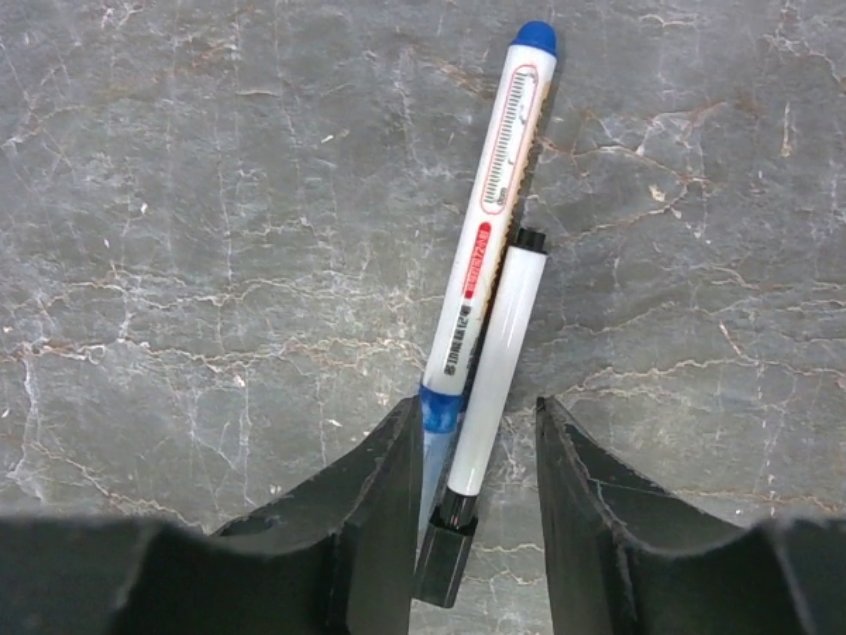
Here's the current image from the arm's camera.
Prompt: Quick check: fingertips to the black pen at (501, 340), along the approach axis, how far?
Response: around 1.7 cm

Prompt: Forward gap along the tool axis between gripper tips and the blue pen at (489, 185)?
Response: around 4.2 cm

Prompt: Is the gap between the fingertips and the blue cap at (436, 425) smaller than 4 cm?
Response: yes

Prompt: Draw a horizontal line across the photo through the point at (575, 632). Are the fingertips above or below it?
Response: above

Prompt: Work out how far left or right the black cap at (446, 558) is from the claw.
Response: 0.9 cm left

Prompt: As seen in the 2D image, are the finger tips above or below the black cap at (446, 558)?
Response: above

